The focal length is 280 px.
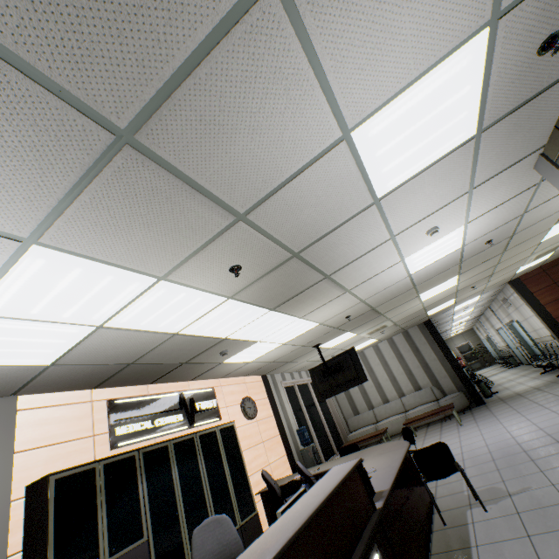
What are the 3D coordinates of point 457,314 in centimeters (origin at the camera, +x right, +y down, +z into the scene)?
(820, 159, 1290)

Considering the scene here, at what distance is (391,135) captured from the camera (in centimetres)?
214

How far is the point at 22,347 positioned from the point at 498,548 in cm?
513

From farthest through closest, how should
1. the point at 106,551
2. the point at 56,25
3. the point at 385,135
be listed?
1. the point at 106,551
2. the point at 385,135
3. the point at 56,25

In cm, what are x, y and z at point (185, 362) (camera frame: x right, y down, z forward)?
(-167, 147, 498)

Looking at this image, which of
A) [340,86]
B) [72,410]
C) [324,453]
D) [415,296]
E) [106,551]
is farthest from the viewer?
[324,453]

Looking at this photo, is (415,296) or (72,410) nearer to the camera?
(72,410)

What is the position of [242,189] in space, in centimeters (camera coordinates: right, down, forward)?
(-27, -67, 206)

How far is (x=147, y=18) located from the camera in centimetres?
113

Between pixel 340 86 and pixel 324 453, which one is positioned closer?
pixel 340 86

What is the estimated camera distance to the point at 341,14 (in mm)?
1358

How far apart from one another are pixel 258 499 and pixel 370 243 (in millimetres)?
5972

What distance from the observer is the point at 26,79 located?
116 cm

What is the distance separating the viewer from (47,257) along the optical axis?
1959 millimetres

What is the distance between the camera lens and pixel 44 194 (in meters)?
1.58

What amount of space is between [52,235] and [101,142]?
0.79m

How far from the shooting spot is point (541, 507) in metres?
3.10

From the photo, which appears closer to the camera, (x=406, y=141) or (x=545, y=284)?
(x=406, y=141)

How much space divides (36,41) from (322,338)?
22.8 feet

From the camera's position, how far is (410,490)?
3.73 metres

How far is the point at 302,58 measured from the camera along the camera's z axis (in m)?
1.46

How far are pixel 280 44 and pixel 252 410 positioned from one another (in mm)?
7495

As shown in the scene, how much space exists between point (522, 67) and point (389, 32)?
51.3 inches
